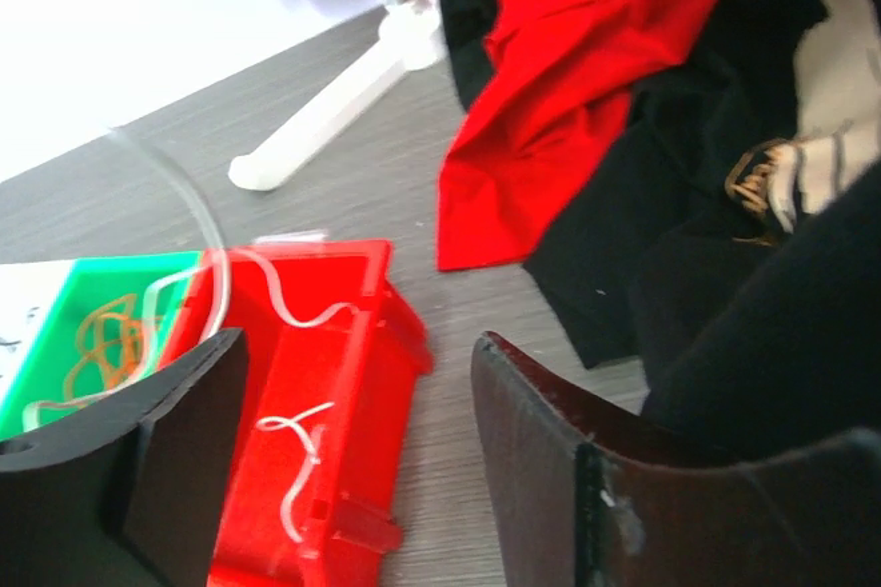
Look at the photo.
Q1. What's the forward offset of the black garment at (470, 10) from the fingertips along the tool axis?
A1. 33.1 centimeters from the fingertips.

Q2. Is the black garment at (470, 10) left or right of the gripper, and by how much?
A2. 7.9 centimeters right, roughly.

